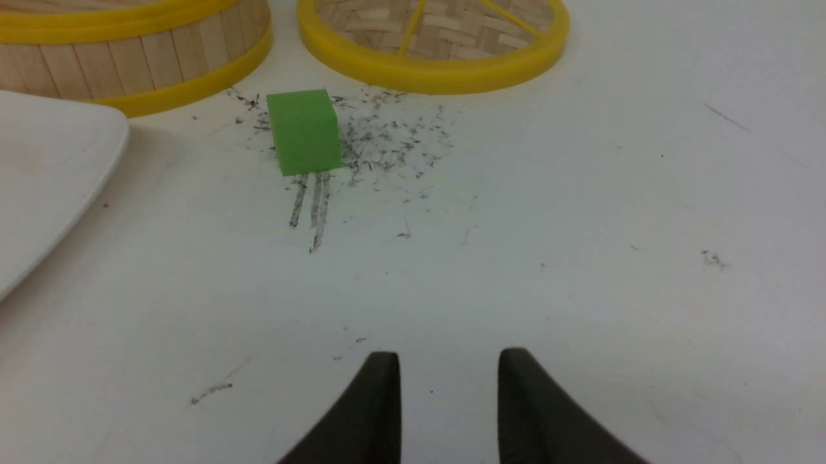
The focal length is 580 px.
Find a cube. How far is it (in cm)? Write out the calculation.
Position in the image: (302, 113)
Edge pixels: (299, 91), (310, 172)
Span in the image = sqrt((310 - 299)^2 + (172 - 91)^2) = 82 px
True span ≈ 4.6 cm
Depth = focal length * true span / span in the image = 580 * 4.6 / 82 = 32.5 cm
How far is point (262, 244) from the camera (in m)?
0.299
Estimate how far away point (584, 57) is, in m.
0.470
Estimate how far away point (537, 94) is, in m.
0.425
